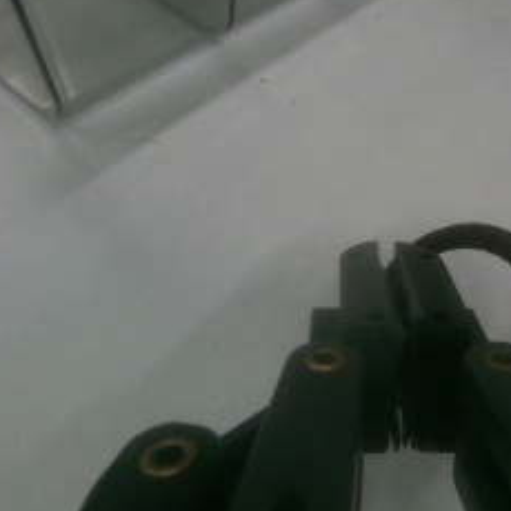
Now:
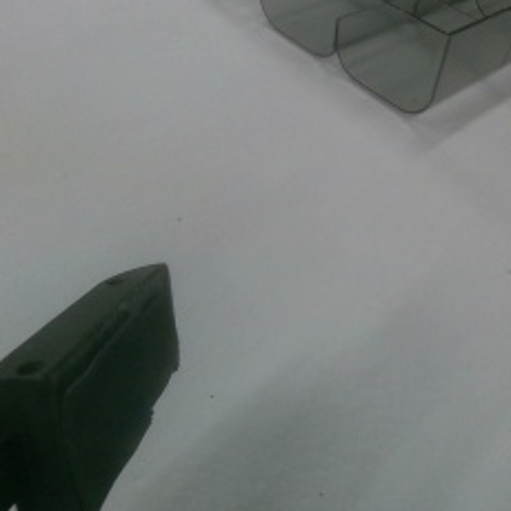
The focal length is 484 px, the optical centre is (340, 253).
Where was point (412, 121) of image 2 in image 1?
[62, 131]
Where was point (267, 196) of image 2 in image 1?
out of view
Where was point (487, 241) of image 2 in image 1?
[137, 371]
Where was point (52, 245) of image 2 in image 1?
out of view
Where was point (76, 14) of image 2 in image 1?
out of view
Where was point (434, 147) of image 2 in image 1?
[90, 181]
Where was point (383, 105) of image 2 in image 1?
[18, 102]
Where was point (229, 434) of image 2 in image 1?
out of view
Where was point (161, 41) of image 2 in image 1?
out of view
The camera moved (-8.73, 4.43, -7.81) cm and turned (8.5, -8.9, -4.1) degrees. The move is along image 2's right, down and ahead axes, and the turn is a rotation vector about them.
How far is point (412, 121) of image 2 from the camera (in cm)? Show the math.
Match in image 1: (62, 131)
Lens distortion: small
Without the rotation = (62, 131) rotated by (-8.5, 8.9, 4.1) degrees = (166, 196)
Parallax in x = 166 − 412 = -246 px
Pixels from centre = 166 − 340 = -174 px
Depth = (focal length × move right − pixels from centre × move ahead) ÷ parallax = (484 × (-8.73) − (-174) × (-7.81)) ÷ (-246) = (-4225.32 − 1358.94) ÷ (-246) = -5584.26 ÷ (-246) = 22.7 cm
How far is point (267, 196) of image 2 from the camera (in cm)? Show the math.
Match in image 1: out of view, so can't triangulate
Depth by eye ≈ 18.7 cm
